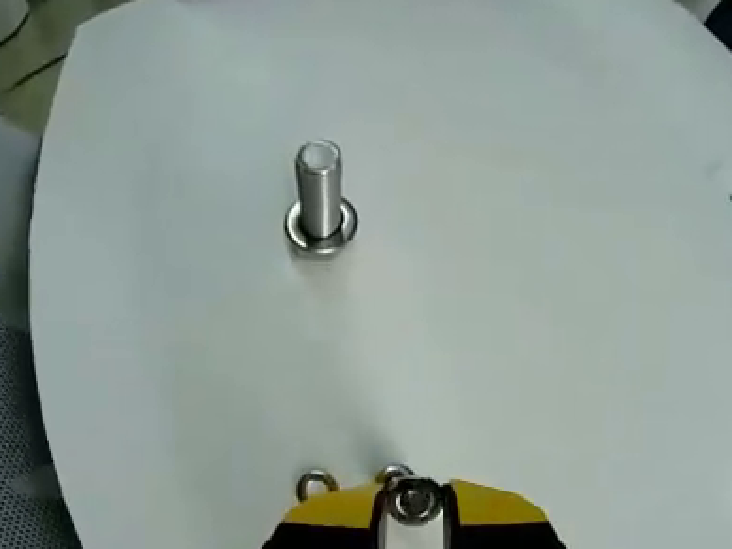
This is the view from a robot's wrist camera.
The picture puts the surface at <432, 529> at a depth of 16 centimeters.
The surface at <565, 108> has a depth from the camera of 29 centimeters.
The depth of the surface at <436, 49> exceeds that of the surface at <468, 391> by 11 centimeters.
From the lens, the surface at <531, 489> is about 17 centimeters away.
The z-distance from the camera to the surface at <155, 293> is 20 centimeters.
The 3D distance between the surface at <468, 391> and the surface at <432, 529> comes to 7 centimeters.
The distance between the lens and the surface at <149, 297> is 20 centimeters.
